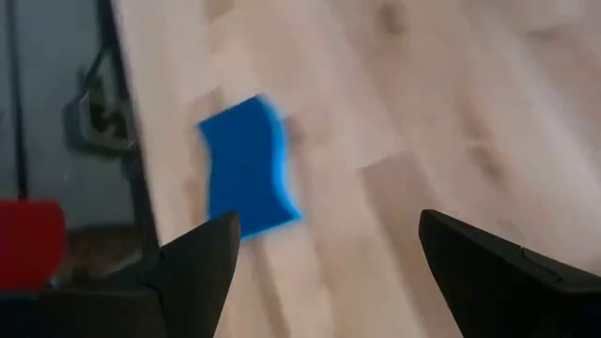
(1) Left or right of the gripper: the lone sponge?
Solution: left
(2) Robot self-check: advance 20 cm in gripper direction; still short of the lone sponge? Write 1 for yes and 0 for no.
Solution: 0
